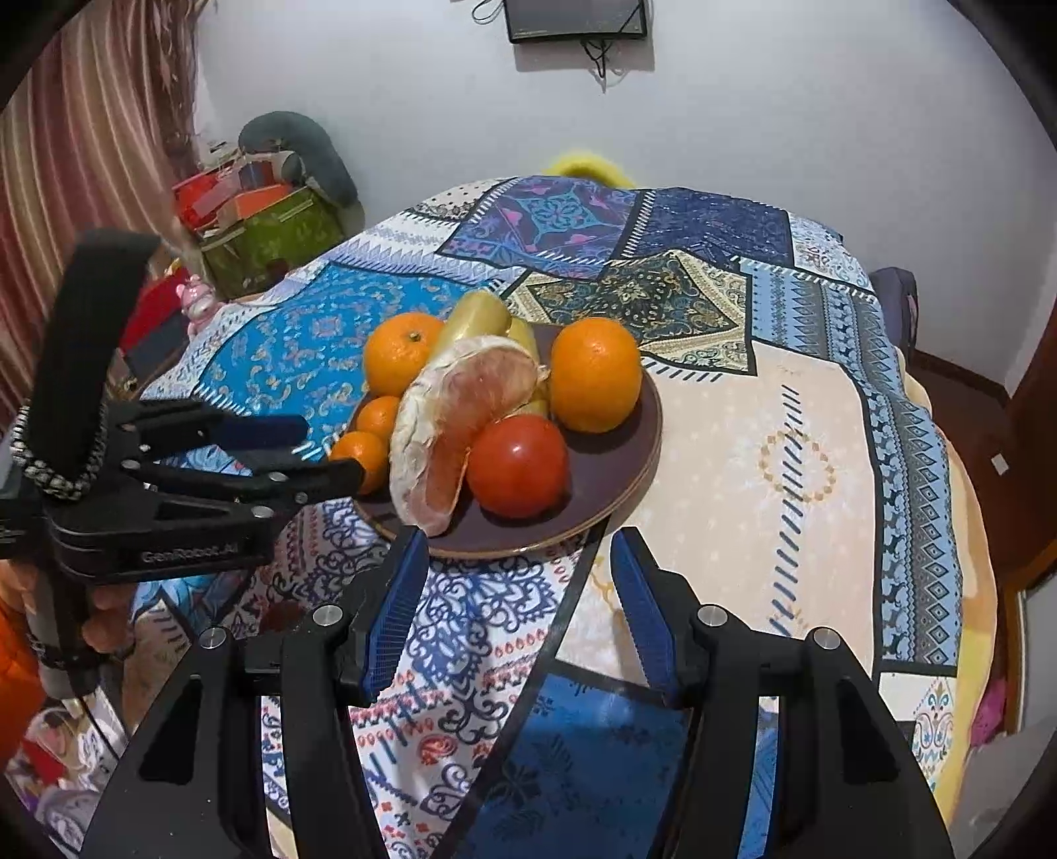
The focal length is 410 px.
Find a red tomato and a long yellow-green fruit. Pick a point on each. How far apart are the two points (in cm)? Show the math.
Red tomato: pixel (519, 464), depth ≈ 18.1 cm
Long yellow-green fruit: pixel (473, 317), depth ≈ 22.2 cm
Gap across the image ≈ 8.3 cm
Depth gap = 22.2 − 18.1 = 4.1 cm
Distance = √(gap across the image² + depth gap²) = √(8.3² + 4.1²) = 9.3 cm
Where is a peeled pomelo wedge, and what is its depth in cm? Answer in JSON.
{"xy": [456, 423], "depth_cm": 19.2}
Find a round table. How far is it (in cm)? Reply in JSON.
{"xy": [825, 396], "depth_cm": 23.2}
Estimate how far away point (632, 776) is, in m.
0.119
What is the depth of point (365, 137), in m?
1.126
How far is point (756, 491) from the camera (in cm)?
19.8
